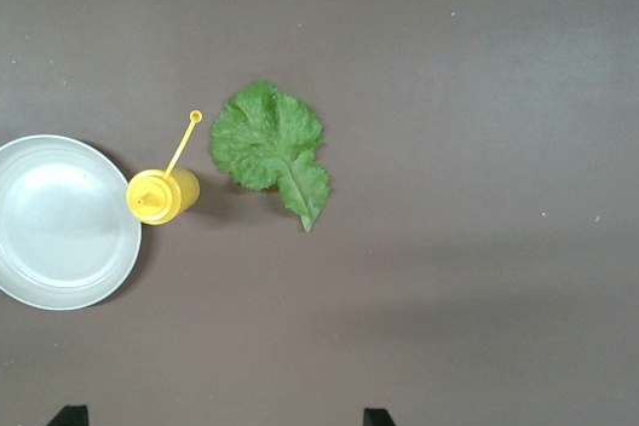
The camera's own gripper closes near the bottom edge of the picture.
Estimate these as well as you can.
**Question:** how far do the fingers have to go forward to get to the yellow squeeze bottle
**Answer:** The yellow squeeze bottle: 24.2 cm.

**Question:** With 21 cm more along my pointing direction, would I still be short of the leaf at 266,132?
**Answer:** Yes

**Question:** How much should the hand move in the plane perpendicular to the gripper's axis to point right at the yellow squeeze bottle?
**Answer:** Adjust 7.2 cm to the left and 7.7 cm up.

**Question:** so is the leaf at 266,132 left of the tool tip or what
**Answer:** No

